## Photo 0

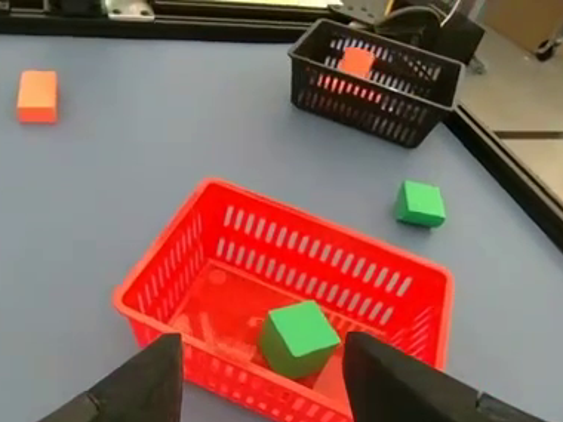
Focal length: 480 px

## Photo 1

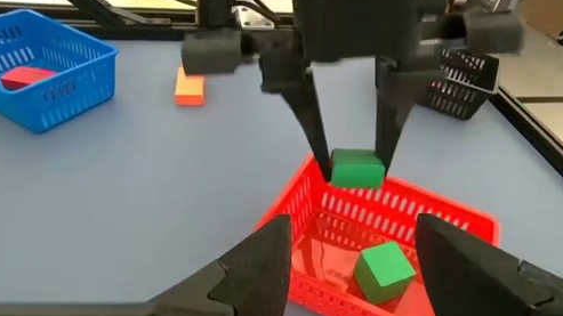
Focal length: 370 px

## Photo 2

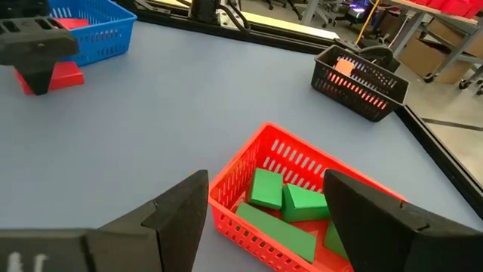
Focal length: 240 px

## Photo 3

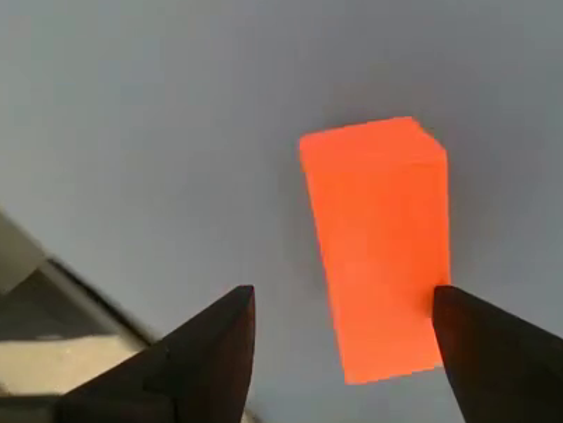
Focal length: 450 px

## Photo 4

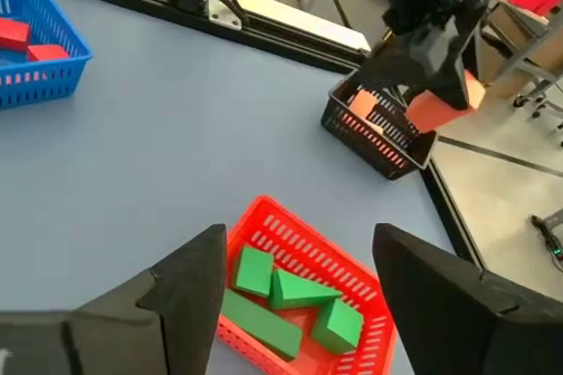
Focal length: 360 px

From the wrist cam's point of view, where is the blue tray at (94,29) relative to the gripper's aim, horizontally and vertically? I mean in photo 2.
The move is 19.3 centimetres to the left and 7.5 centimetres up.
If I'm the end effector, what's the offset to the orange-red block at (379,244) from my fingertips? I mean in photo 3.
Go 0.7 centimetres to the right, 1.6 centimetres up and 0.1 centimetres back.
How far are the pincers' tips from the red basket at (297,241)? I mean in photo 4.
Around 20.9 centimetres, I'd say.
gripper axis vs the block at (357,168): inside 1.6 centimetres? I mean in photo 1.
no
